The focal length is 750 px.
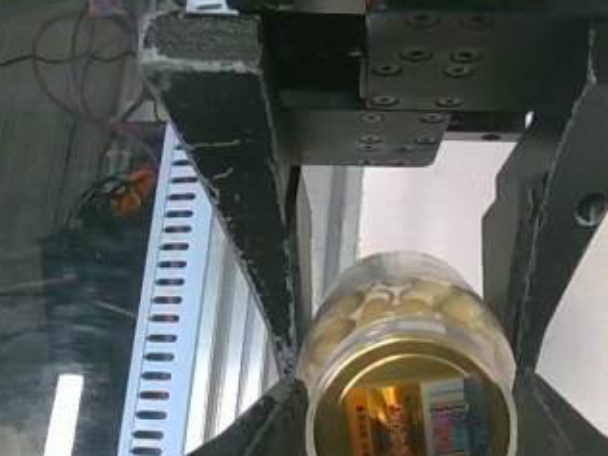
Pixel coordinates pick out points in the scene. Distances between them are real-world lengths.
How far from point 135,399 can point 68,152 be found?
0.568 feet

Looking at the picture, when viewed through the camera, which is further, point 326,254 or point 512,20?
point 326,254

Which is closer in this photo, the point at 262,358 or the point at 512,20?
the point at 512,20

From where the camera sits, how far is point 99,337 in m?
0.45

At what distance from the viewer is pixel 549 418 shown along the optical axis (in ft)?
0.35

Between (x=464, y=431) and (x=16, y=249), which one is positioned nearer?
(x=464, y=431)

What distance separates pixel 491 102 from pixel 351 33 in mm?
35

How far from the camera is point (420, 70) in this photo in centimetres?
15.7

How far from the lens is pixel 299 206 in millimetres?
182

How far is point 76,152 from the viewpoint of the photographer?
0.51m

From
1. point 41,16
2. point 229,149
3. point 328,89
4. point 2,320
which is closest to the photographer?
point 229,149

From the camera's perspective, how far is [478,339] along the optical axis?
15.3cm

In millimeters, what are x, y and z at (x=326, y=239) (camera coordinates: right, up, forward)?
(14, -7, 433)

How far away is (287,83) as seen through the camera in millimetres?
180

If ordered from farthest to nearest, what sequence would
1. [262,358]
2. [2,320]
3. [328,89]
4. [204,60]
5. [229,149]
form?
[2,320] → [262,358] → [328,89] → [229,149] → [204,60]

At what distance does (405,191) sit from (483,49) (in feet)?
0.93

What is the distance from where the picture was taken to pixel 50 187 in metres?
0.51

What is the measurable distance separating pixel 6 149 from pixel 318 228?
0.740 ft

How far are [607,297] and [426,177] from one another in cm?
12.1

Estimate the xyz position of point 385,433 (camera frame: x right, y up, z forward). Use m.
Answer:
(0.015, -0.039, 0.138)

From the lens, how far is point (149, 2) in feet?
1.76

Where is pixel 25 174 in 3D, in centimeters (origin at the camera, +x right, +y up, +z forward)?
(-17.5, 3.3, 51.6)
